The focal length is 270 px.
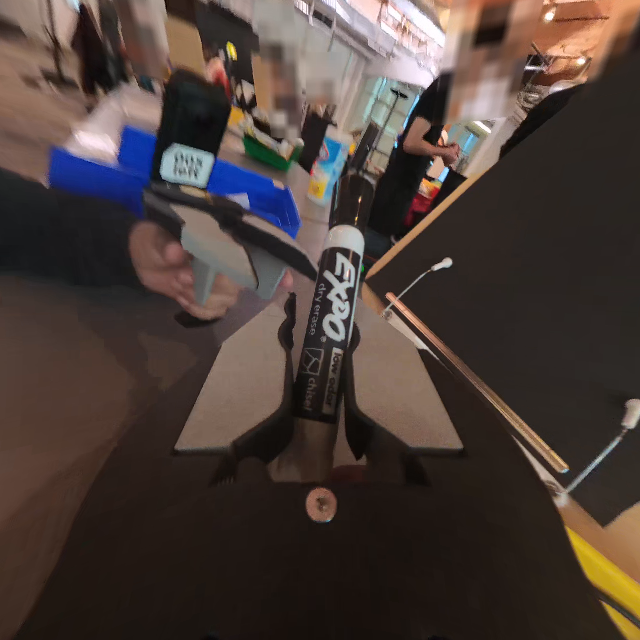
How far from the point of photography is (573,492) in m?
0.199

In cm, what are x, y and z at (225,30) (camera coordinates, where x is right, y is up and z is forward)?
(-155.6, 477.7, 443.6)

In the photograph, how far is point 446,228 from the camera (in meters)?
0.316

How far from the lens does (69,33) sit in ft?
11.935

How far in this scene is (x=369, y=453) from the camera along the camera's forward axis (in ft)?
0.236

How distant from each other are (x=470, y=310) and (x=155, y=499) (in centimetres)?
29.2

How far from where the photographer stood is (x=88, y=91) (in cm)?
292.0

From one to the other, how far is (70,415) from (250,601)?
0.763 ft

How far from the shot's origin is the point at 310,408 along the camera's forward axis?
0.286ft

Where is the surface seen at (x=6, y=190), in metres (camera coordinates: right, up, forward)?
(-0.282, 0.117, 0.242)

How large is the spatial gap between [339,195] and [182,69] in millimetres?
178

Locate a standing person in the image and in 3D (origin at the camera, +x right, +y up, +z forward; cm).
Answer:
(415, 155), at (57.9, 99.9, 163.3)

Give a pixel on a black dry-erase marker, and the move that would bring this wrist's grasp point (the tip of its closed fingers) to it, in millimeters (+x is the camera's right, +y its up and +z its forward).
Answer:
[329,329], offset (4, -18, -57)

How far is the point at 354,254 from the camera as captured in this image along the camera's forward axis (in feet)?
0.349

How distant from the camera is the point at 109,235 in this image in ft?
0.883

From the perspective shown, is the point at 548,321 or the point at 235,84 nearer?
the point at 548,321

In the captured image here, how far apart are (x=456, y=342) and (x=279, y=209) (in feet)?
1.406

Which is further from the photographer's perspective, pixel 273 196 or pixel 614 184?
pixel 273 196
